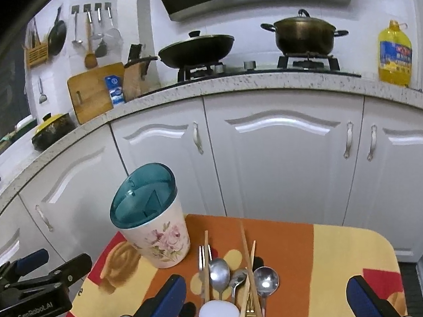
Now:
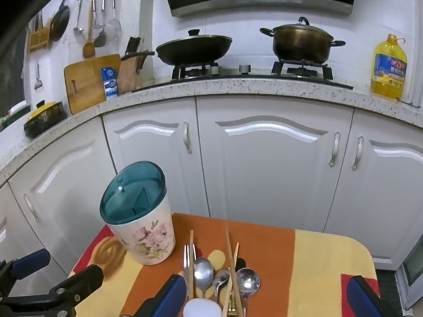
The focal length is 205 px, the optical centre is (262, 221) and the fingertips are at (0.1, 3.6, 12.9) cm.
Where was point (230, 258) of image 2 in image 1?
[247, 257]
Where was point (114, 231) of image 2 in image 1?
[125, 236]
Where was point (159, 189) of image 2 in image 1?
[169, 190]
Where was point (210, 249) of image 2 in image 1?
[226, 249]
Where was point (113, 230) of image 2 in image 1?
[124, 234]
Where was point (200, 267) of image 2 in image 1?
[216, 268]
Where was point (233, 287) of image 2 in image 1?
[251, 288]
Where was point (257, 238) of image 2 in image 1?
[274, 235]
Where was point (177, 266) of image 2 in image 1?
[192, 268]
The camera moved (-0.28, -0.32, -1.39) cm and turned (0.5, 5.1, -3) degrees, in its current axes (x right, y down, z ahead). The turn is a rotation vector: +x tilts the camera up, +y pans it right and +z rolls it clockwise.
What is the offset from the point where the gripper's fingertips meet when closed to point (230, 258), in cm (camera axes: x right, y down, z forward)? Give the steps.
In image 1: (247, 257)
Lens distortion: small
With the camera's turn undone = (247, 257) rotated by (-0.5, -5.1, 3) degrees = (227, 258)
Shift in x = 227 - 230 = -3 px, too small to triangulate
Depth ≈ 31.2 cm
Right of the camera = (x - centre x) · depth / focal length = (230 - 262) · 31.2 / 205 = -4.9 cm
Down from the camera = (y - centre y) · depth / focal length = (258 - 221) · 31.2 / 205 = 5.6 cm
From the fingertips = (right, down, depth) - fingertips = (-4.9, 5.6, 31.2) - (0.1, 3.6, 12.9) = (-5.0, 2.0, 18.3) cm
Between the fingers? no
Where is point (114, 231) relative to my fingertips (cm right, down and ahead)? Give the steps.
In image 1: (125, 236)
Lens distortion: too large to triangulate
Depth ≈ 24.7 cm
Right of the camera ≈ -22.1 cm
Down from the camera ≈ 1.6 cm
From the fingertips = (right, down, depth) - fingertips = (-22.1, 1.6, 24.7) - (0.1, 3.6, 12.9) = (-22.2, -2.0, 11.8) cm
Between the fingers? no
